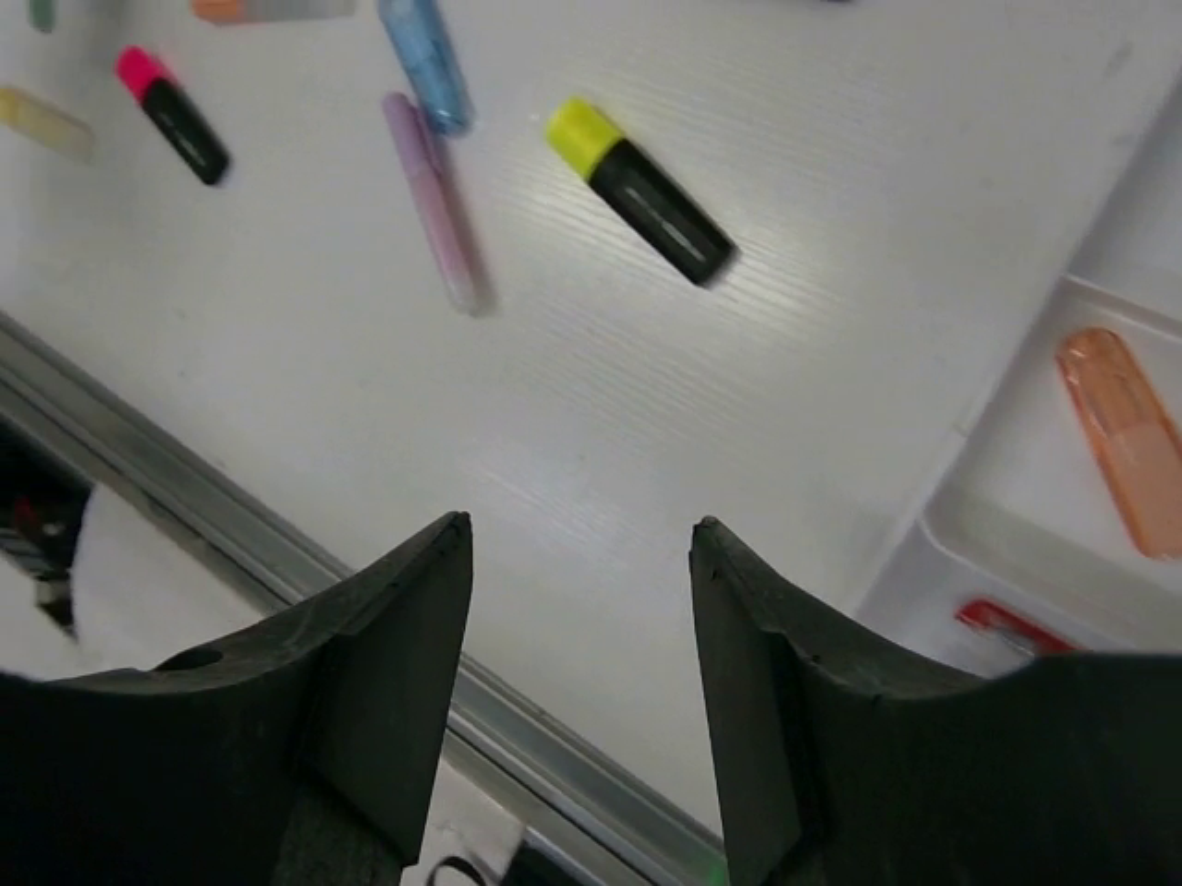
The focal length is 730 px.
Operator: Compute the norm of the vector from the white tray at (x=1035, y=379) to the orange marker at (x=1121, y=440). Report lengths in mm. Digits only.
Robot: 36
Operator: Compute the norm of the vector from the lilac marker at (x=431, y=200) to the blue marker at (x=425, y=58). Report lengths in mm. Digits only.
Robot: 72
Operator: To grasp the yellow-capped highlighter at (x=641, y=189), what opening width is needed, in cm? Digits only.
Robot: 2.8
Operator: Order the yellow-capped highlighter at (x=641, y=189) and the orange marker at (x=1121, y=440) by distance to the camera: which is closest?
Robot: orange marker
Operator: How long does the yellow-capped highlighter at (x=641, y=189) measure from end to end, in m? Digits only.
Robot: 0.109
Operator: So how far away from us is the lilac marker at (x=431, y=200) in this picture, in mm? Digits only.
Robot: 369
